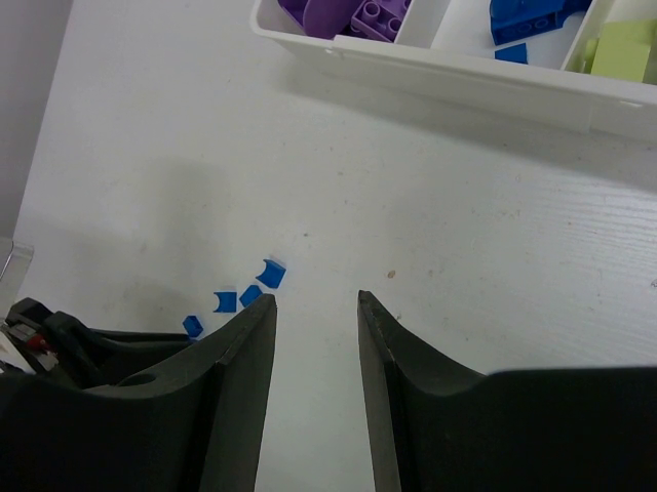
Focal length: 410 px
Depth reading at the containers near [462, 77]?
The z-distance from the camera to the containers near [462, 77] is 18.8 cm.
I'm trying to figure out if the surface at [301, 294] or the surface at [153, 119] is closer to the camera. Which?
In the depth comparison of the surface at [301, 294] and the surface at [153, 119], the closer one is the surface at [301, 294].
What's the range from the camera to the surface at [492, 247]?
The photo places the surface at [492, 247] at a depth of 22.2 cm.
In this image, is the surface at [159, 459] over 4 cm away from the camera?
Yes.
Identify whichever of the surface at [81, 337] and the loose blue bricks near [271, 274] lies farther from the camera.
Of the surface at [81, 337] and the loose blue bricks near [271, 274], the more distant from the viewpoint is the loose blue bricks near [271, 274].
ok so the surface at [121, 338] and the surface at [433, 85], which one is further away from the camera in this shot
Comparing the surface at [433, 85] and the surface at [121, 338], the more distant object is the surface at [121, 338].
